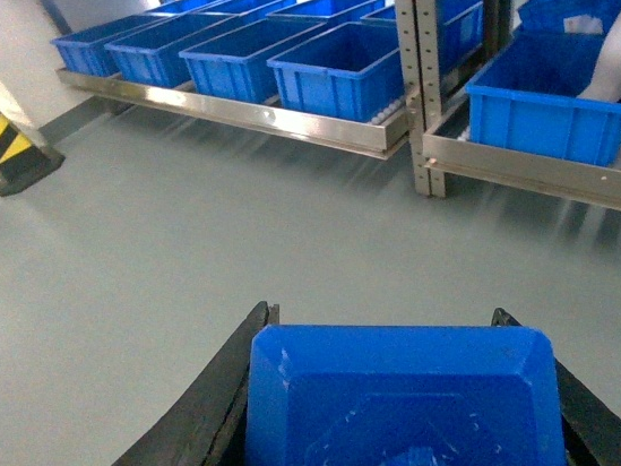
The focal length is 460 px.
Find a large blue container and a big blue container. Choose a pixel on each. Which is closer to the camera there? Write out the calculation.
Large blue container: pixel (146, 55), depth ~ 180.7 cm
Big blue container: pixel (342, 75), depth ~ 129.8 cm
Depths: 129.8 < 180.7
Answer: big blue container
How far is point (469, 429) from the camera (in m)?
0.062
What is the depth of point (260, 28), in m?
1.973
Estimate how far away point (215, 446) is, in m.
0.066
